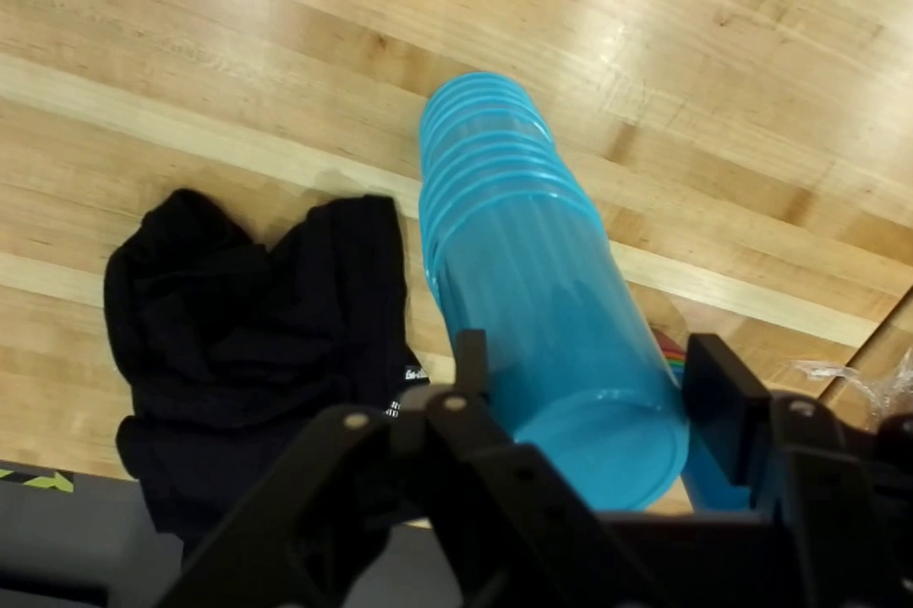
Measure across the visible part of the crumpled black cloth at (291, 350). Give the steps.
True size ≈ 16.7 cm
Edges: (126, 380), (405, 331)
Apparent size = √((405 - 126)² + (380 - 331)²) = 283 px
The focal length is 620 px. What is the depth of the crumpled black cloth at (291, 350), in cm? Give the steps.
Depth = focal length × true size / apparent size = 620 × 16.7 / 283 = 36.6 cm
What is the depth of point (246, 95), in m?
0.360
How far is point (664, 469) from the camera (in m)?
0.163
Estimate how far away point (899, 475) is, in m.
0.113
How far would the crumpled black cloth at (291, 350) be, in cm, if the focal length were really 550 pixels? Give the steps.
Depth = focal length × true size / apparent size = 550 × 16.7 / 283 = 32.5 cm
